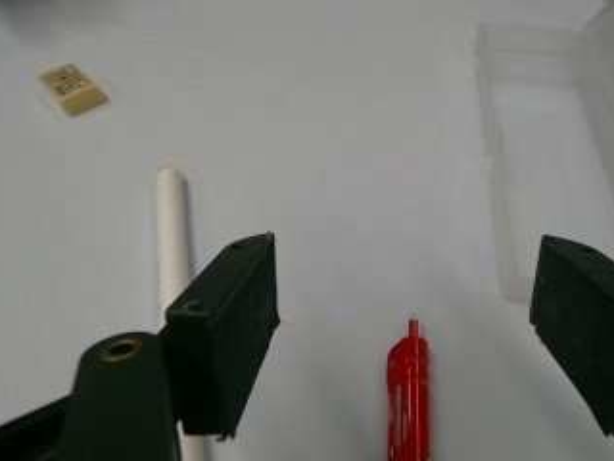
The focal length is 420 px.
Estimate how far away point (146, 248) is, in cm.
19.7
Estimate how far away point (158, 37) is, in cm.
30.8
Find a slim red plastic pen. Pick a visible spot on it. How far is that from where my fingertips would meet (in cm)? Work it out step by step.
Where the fingertips would meet: at (397, 254), depth ≈ 11.2 cm
Slim red plastic pen: at (409, 394), depth ≈ 15.2 cm
Forward = object depth − fingertip depth = 15.2 − 11.2 = 4.0 cm
Right of the fingertips ≈ 0.8 cm
Down from the fingertips ≈ 5.3 cm
Straight-line distance = √(forward² + right² + down²) = √(4.0² + 0.8² + 5.3²) = 6.7 cm
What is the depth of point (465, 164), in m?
0.237
